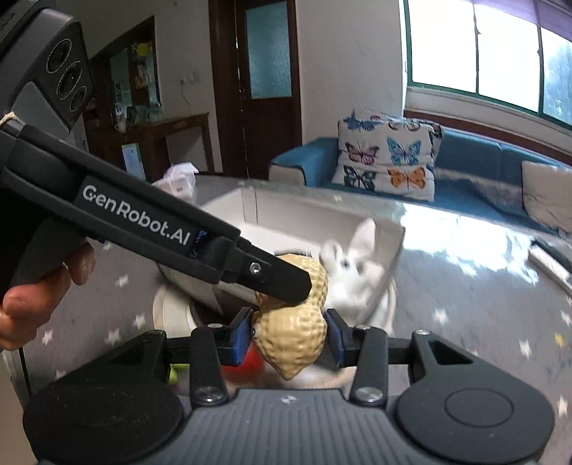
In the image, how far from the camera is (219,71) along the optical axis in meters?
2.181

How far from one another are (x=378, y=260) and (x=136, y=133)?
2317 mm

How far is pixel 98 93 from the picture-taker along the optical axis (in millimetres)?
3160

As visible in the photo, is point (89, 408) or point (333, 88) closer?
point (89, 408)

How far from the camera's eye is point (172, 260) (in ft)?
0.240

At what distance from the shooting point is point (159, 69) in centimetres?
239.2

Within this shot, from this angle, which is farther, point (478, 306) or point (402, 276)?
point (402, 276)

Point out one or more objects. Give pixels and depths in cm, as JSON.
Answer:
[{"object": "rabbit", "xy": [351, 266], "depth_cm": 30.3}, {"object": "peanut-shaped toy", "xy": [289, 339], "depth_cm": 11.2}]

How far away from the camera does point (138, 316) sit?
304 mm

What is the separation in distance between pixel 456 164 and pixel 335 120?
37.38 inches

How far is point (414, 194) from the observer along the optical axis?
140.8cm

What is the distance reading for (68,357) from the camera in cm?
23.4

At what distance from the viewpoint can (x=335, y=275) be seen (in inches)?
11.35

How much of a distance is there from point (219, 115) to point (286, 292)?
8.565ft

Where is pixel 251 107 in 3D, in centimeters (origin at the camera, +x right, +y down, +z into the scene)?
(-34.0, -124.1, 249.8)

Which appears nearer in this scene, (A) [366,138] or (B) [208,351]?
(B) [208,351]

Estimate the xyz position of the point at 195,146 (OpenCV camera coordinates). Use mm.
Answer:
(-947, -919, 2664)

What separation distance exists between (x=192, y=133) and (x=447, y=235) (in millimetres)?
2722
